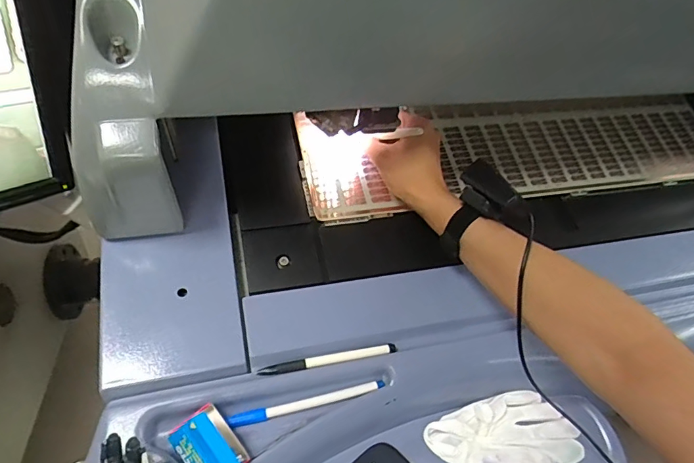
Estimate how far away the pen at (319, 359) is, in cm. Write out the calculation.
Edge pixels: (256, 373), (395, 347)
True size parallel to the image plane ≈ 13.7 cm
Size in the image = √((395 − 256)² + (373 − 347)²) = 141 px
Focal length ≈ 470 px
Depth = focal length × true size / size in the image = 470 × 13.7 / 141 = 45.7 cm
